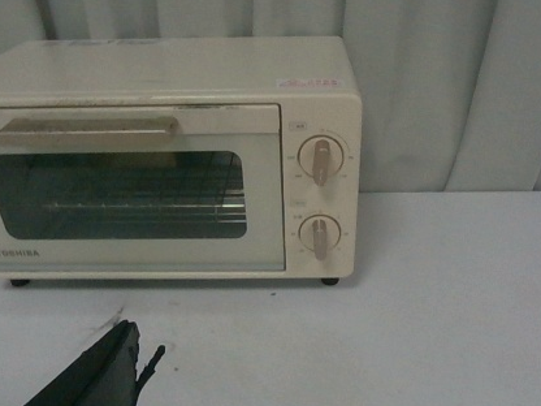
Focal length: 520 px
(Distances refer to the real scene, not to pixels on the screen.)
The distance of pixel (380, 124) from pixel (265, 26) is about 17.5 cm.
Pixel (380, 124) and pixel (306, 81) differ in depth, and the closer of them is pixel (306, 81).
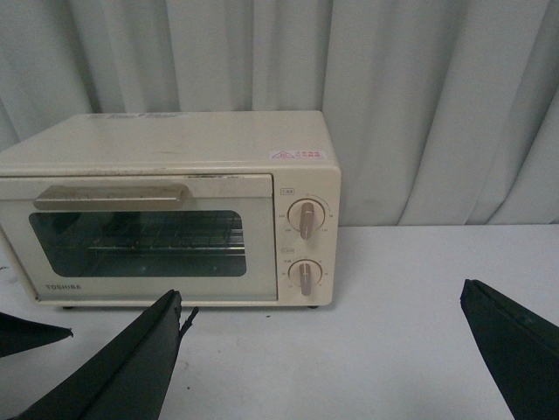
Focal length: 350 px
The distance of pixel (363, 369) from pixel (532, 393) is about 31.8 cm.
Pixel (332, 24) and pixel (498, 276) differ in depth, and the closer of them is pixel (332, 24).
